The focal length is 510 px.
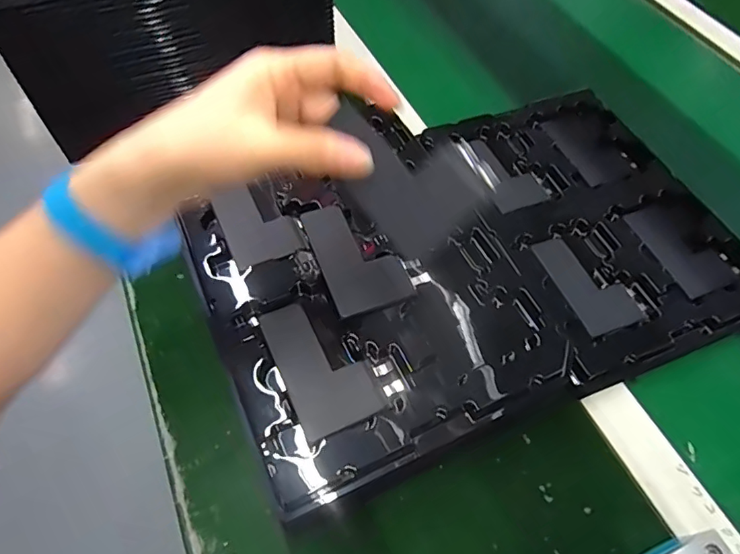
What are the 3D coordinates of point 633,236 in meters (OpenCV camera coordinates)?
(0.233, -0.035, 0.455)

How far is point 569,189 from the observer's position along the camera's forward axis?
0.48 metres

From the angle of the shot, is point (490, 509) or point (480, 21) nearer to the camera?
point (490, 509)

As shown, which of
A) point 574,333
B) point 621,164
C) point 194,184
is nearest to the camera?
point 194,184

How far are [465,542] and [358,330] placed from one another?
157 mm

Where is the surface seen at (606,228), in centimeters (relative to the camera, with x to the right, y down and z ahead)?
(21.1, -4.4, 45.9)

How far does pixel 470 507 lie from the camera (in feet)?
1.16

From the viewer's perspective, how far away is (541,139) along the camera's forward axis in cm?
52.3

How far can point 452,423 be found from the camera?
0.32 meters

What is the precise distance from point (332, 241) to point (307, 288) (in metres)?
0.04

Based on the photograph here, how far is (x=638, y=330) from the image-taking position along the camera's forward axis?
40.1 cm

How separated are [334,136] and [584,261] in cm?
28.0

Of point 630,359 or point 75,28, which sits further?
point 75,28

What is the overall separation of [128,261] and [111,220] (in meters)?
0.03

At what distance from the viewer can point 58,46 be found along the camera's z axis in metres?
0.46

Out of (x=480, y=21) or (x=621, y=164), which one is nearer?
(x=621, y=164)

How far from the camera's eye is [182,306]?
43.6cm

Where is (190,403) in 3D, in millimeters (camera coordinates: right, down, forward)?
(-138, 97, 395)

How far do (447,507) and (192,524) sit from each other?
0.571 ft

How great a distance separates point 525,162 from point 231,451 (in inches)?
14.66

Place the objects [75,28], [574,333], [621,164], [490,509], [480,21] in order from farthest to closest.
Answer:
[480,21]
[621,164]
[75,28]
[574,333]
[490,509]

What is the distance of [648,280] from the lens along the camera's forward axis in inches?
16.88

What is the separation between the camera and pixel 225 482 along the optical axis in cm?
36.5
